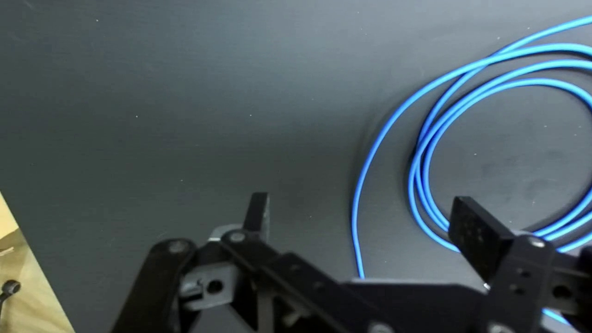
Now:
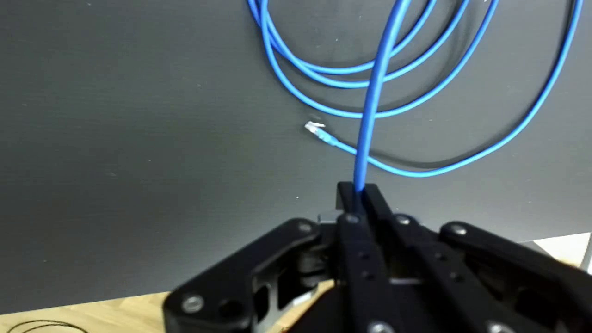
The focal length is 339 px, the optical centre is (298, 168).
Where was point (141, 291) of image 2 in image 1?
out of view
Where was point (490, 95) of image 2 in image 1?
out of view
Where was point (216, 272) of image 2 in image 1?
on the gripper
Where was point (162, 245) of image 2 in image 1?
out of view
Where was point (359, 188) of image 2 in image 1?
on the gripper
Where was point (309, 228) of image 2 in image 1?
on the gripper
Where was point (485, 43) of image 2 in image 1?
out of view
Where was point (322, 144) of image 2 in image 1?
hidden
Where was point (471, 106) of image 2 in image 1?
out of view
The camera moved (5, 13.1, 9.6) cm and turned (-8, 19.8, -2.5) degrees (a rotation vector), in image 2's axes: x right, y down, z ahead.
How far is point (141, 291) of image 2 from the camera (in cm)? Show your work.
Same point in image 1: out of view, so can't triangulate
Depth by eye: about 43.8 cm
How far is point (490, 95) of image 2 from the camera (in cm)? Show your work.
Same point in image 1: out of view, so can't triangulate
Depth by eye: about 39.1 cm
